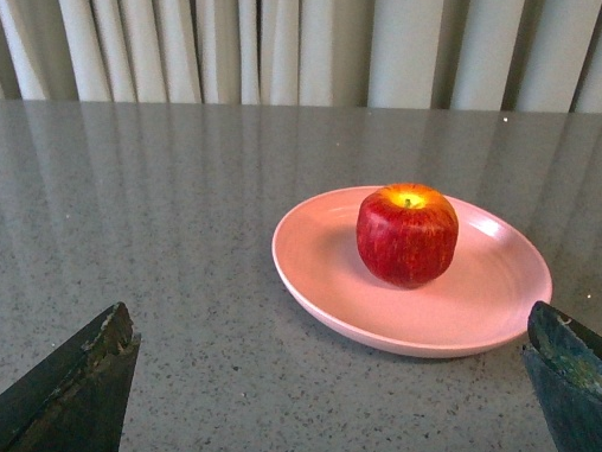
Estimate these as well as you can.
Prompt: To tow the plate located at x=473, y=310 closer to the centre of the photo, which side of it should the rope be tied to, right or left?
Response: left

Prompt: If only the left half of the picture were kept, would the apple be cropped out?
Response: yes

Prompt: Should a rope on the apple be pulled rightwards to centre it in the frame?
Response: no

